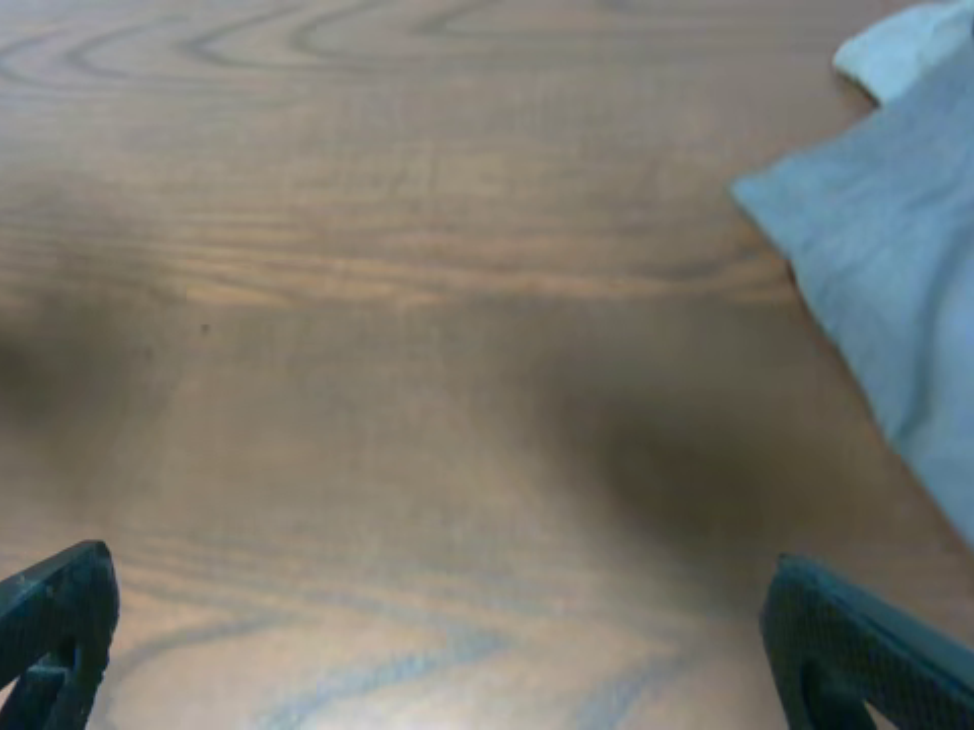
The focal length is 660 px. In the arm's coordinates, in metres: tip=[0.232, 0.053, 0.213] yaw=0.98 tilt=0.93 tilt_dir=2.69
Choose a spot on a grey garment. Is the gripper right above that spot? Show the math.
Grey garment: pixel (926, 215)
Spot straight below the gripper: (535, 675)
Offset right in the picture ≈ 0.222 m
Offset up in the picture ≈ 0.221 m
Picture right, in the arm's axes = (cos(yaw), sin(yaw)) = (cos(0.98), sin(0.98)) = (0.557, 0.830)
Picture up, in the arm's axes = (-sin(yaw), cos(yaw)) = (-0.830, 0.557)
Move = offset right × picture right + offset up × picture up = 0.222 × (0.557, 0.830) + 0.221 × (-0.830, 0.557) = (-0.060, 0.307) m
Target = tip + move = (0.232, 0.053) + (-0.060, 0.307) = (0.172, 0.360) m
Length of the move = √((-0.060)² + 0.307²) = 0.313 m
Lined up (within 0.02 m)? 0.313 ≥ 0.02, so no
